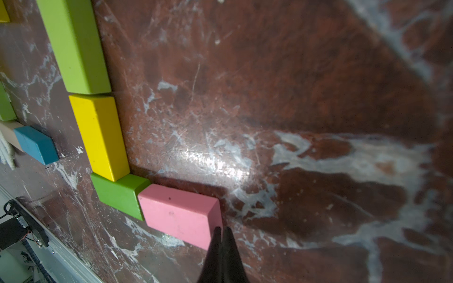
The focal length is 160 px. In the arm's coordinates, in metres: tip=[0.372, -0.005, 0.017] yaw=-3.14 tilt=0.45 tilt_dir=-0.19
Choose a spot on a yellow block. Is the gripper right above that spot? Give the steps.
Yellow block: pixel (93, 107)
Spot straight below the gripper: (229, 218)
Error right in the image: about -0.092 m
Error up in the image: about 0.063 m
Image right, in the arm's axes = (cos(yaw), sin(yaw)) = (cos(-3.14), sin(-3.14)) = (-1.000, -0.002)
Image up, in the arm's axes = (-sin(yaw), cos(yaw)) = (0.002, -1.000)
Move = error right * image right + error up * image up = -0.092 * (-1.000, -0.002) + 0.063 * (0.002, -1.000) = (0.092, -0.063) m
Target = tip + move = (0.372, -0.005) + (0.092, -0.063) = (0.464, -0.068) m
Length of the move = sqrt(0.092^2 + (-0.063)^2) = 0.112 m
Lined up (within 0.02 m)? 0.112 >= 0.02, so no
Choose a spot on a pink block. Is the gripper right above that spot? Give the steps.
Pink block: pixel (183, 213)
Spot straight below the gripper: (229, 218)
Error right in the image: about -0.026 m
Error up in the image: about 0.006 m
Image right, in the arm's axes = (cos(yaw), sin(yaw)) = (cos(-3.14), sin(-3.14)) = (-1.000, -0.002)
Image up, in the arm's axes = (-sin(yaw), cos(yaw)) = (0.002, -1.000)
Move = error right * image right + error up * image up = -0.026 * (-1.000, -0.002) + 0.006 * (0.002, -1.000) = (0.026, -0.006) m
Target = tip + move = (0.372, -0.005) + (0.026, -0.006) = (0.398, -0.011) m
Length of the move = sqrt(0.026^2 + (-0.006)^2) = 0.027 m
Lined up (within 0.02 m)? 0.027 >= 0.02, so no
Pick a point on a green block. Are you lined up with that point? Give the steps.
Green block: pixel (68, 16)
Spot straight below the gripper: (229, 218)
Error right in the image: about -0.091 m
Error up in the image: about 0.109 m
Image right, in the arm's axes = (cos(yaw), sin(yaw)) = (cos(-3.14), sin(-3.14)) = (-1.000, -0.002)
Image up, in the arm's axes = (-sin(yaw), cos(yaw)) = (0.002, -1.000)
Move = error right * image right + error up * image up = -0.091 * (-1.000, -0.002) + 0.109 * (0.002, -1.000) = (0.091, -0.109) m
Target = tip + move = (0.372, -0.005) + (0.091, -0.109) = (0.463, -0.114) m
Length of the move = sqrt(0.091^2 + (-0.109)^2) = 0.142 m
Lined up (within 0.02 m)? 0.142 >= 0.02, so no
